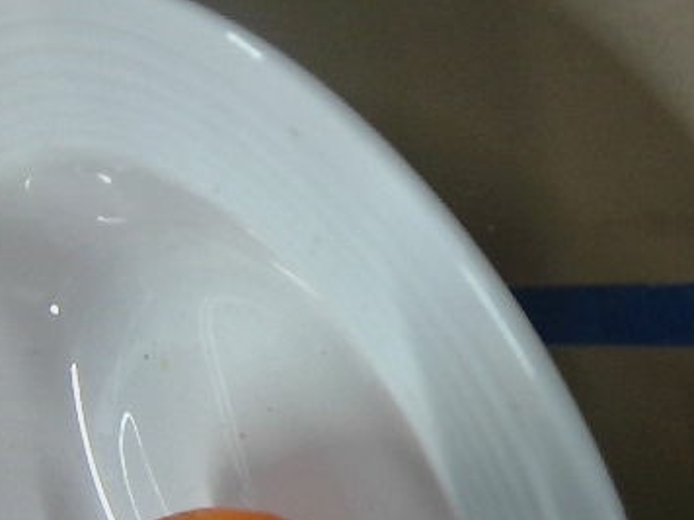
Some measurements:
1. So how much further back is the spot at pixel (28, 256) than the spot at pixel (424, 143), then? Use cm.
It's 5.1 cm farther away.
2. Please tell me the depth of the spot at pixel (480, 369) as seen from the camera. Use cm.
I'd estimate 11.3 cm.
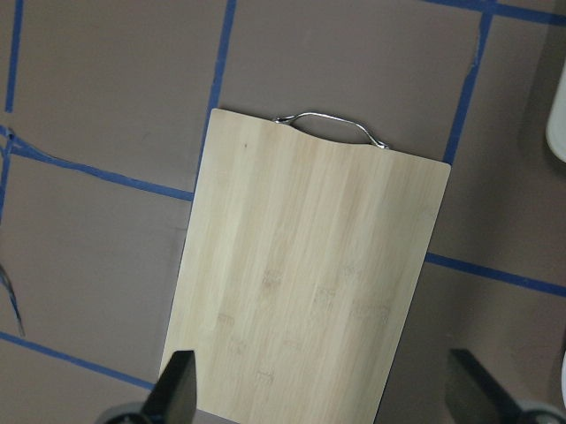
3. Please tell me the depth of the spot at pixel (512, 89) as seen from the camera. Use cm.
I'd estimate 37.5 cm.
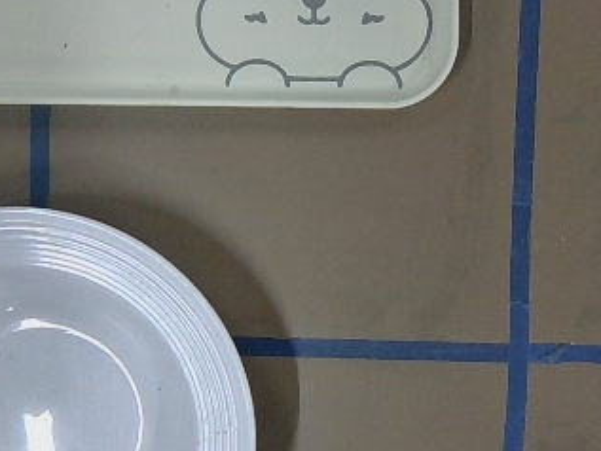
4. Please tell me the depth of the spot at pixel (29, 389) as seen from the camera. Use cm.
I'd estimate 46.8 cm.
